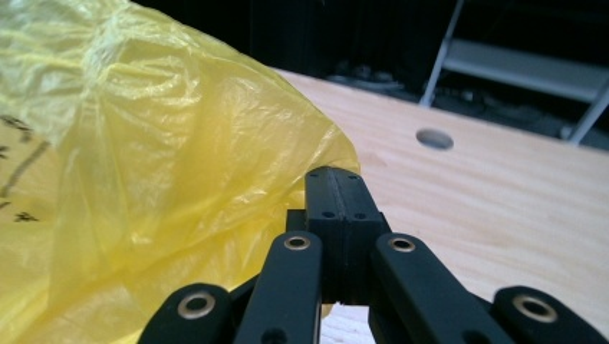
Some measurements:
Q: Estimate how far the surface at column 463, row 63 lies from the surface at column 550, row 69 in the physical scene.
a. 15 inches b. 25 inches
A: a. 15 inches
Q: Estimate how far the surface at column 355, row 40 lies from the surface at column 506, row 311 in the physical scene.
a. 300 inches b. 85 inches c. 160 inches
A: b. 85 inches
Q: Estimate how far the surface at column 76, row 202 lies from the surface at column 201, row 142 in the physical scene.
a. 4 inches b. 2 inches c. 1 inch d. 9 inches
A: b. 2 inches
